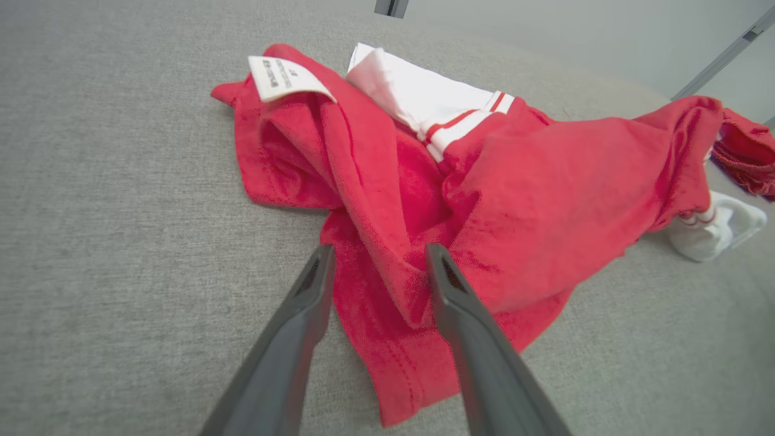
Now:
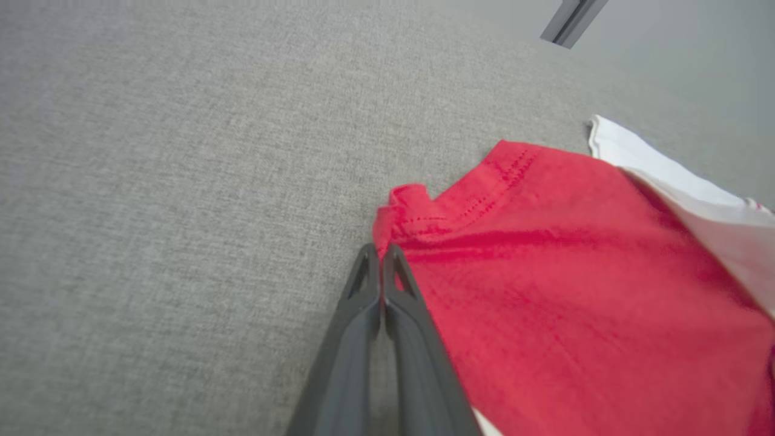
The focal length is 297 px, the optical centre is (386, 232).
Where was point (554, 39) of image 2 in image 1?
[388, 12]
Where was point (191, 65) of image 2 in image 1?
out of view
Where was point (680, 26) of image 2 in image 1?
out of view
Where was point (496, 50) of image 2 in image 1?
[263, 17]
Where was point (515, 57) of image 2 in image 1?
[283, 20]
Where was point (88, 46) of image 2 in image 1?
out of view
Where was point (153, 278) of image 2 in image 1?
out of view
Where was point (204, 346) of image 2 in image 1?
out of view
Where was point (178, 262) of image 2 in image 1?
out of view
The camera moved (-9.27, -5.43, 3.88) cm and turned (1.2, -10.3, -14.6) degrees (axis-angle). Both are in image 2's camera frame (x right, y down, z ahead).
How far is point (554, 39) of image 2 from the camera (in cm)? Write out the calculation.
In image 1: (388, 12)
Lens distortion: small
Corrected for the turn = (388, 12) rotated by (-1.2, 10.3, 14.6) degrees = (497, 29)
Parallax in x = 497 − 554 = -57 px
Pixels from centre = 497 − 386 = 111 px
Depth = (focal length × move right − pixels from centre × move ahead) / parallax = (297 × (-9.27) − 111 × 3.88) / (-57) = (-2753.19 − 430.68) / (-57) = -3183.87 / (-57) = 55.9 cm
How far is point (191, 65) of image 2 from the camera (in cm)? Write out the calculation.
In image 1: out of view, so can't triangulate
Estimated depth ≈ 13.2 cm
